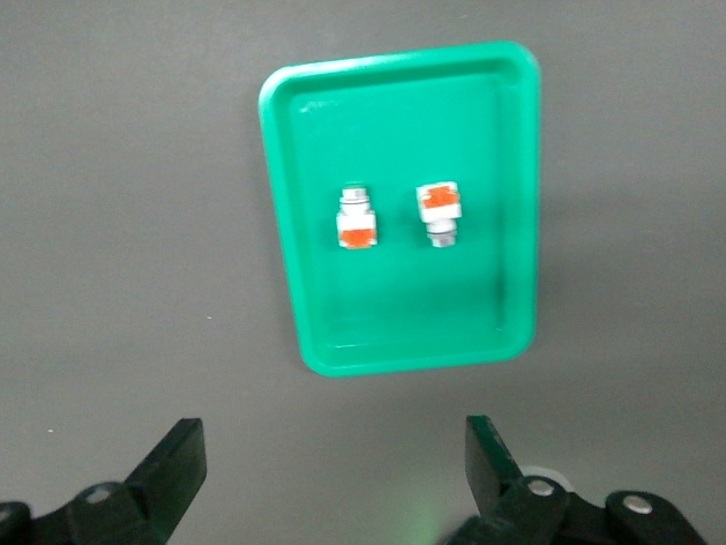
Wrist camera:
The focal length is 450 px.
Operator: Where along the depth axis is the green tray at (292, 296), counting from the camera, in centimeters? Reply in plain English.
Robot: The z-distance from the camera to the green tray at (292, 296) is 48.3 cm.
Operator: Where along the depth axis is the surface at (418, 177), counting from the camera, in centimeters? Reply in plain English.
Robot: The z-distance from the camera to the surface at (418, 177) is 47.1 cm.
Operator: Where along the depth axis is the surface at (683, 82), counting from the camera, in centimeters? Reply in plain English.
Robot: The z-distance from the camera to the surface at (683, 82) is 44.2 cm.
Operator: Where along the depth axis is the surface at (211, 106), counting from the camera, in centimeters? Reply in plain English.
Robot: The z-distance from the camera to the surface at (211, 106) is 44.7 cm.
Operator: Where along the depth axis is the surface at (600, 251), counting from the camera, in centimeters? Reply in plain English.
Robot: The z-distance from the camera to the surface at (600, 251) is 49.9 cm.
Operator: Where along the depth axis is the surface at (601, 103), counting from the camera, in centimeters? Reply in plain English.
Robot: The z-distance from the camera to the surface at (601, 103) is 44.8 cm.
